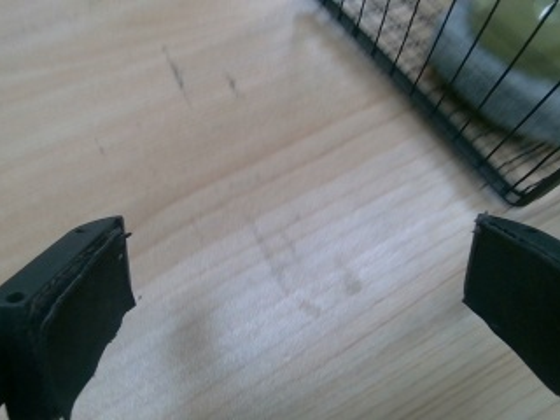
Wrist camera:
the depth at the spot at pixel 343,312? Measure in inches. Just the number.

5.0

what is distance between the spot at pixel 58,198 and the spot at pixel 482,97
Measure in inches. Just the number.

6.5

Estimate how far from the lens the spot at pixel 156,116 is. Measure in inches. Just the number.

6.4

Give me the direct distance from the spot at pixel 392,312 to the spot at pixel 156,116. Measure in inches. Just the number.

4.8

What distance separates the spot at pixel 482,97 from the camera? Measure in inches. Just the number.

5.6

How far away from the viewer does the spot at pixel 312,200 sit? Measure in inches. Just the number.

5.7

